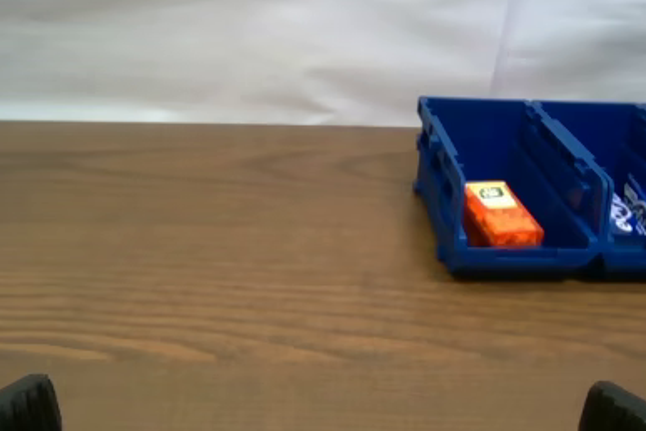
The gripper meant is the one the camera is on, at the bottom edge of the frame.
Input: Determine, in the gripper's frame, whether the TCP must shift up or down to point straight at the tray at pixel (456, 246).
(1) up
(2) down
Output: 2
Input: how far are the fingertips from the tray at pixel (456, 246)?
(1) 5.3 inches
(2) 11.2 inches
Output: 2
